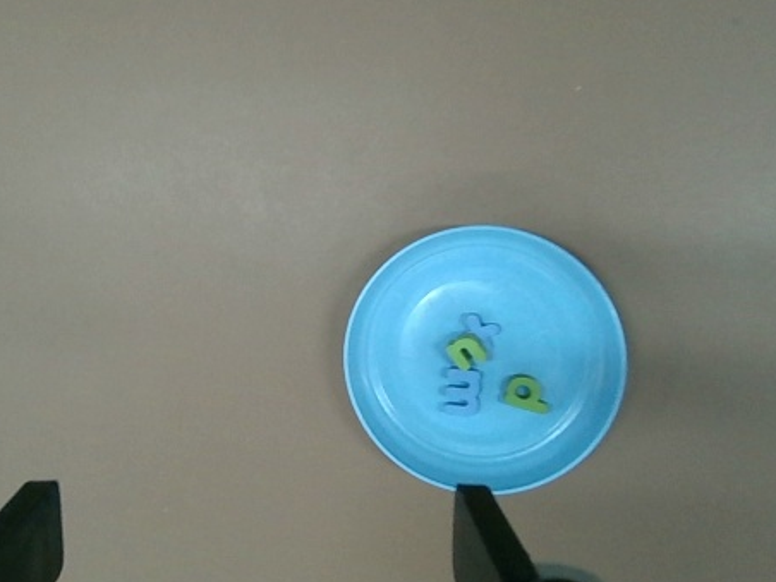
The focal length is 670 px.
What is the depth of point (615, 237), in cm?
48.1
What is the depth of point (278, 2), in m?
0.52
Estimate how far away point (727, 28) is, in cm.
45.6
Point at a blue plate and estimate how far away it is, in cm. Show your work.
Location: (493, 301)
Edge pixels: (345, 359), (625, 359)
Apparent size = 625 − 345 = 280 px
Real size ≈ 19.9 cm
Distance from the camera = focal length × real size ÷ apparent size = 670 × 19.9 ÷ 280 = 47.6 cm
